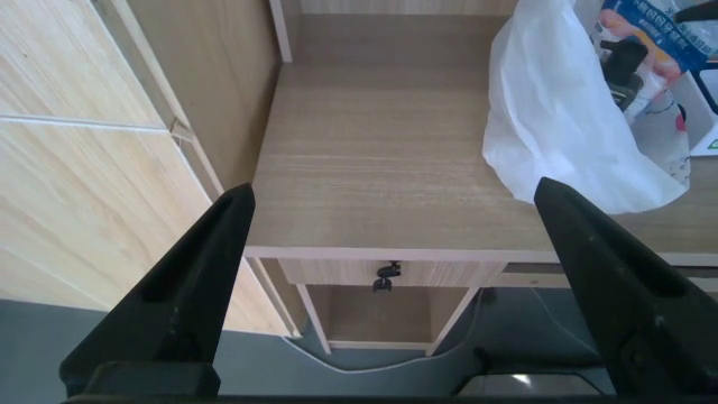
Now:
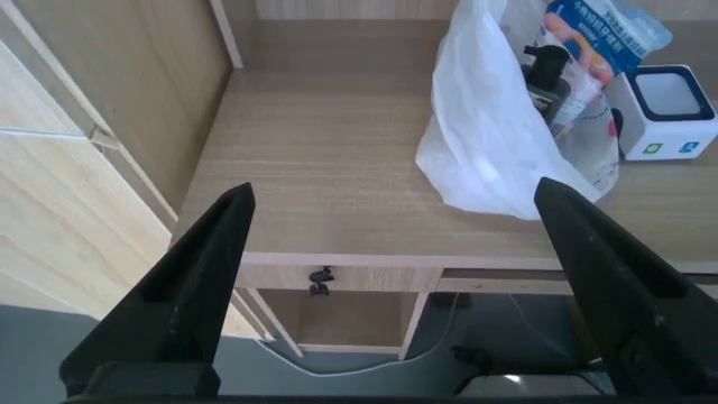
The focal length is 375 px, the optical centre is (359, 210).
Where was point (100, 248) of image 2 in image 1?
[148, 244]
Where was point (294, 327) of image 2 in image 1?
[325, 324]
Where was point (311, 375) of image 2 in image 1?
[338, 371]
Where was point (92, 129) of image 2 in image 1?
[172, 122]
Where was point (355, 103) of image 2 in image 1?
[409, 98]
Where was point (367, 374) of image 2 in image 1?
[395, 371]
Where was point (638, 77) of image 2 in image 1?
[702, 73]
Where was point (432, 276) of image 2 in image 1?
[493, 271]
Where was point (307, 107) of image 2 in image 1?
[362, 102]
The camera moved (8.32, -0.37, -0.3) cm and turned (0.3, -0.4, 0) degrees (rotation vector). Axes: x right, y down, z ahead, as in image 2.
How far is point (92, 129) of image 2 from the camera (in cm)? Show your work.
Match in image 1: (172, 122)
Lens distortion: small
Without the rotation = (172, 122) rotated by (-0.3, 0.4, 0) degrees = (175, 124)
Disparity in x = 175 - 92 = 83 px
Pixels from centre = 175 - 359 = -184 px
Depth = (focal length * move right - pixels from centre * move ahead) / disparity = (375 * 8.32 - (-184) * (-0.3)) / 83 = (3120 - 55.2) / 83 = 3064.8 / 83 = 36.9 cm
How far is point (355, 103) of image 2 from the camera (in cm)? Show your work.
Match in image 1: (409, 98)
Lens distortion: small
Without the rotation = (409, 98) rotated by (-0.3, 0.4, 0) degrees = (412, 100)
Disparity in x = 412 - 355 = 57 px
Pixels from centre = 412 - 359 = 53 px
Depth = (focal length * move right - pixels from centre * move ahead) / disparity = (375 * 8.32 - 53 * (-0.3)) / 57 = (3120 - (-15.9)) / 57 = 3135.9 / 57 = 55.0 cm
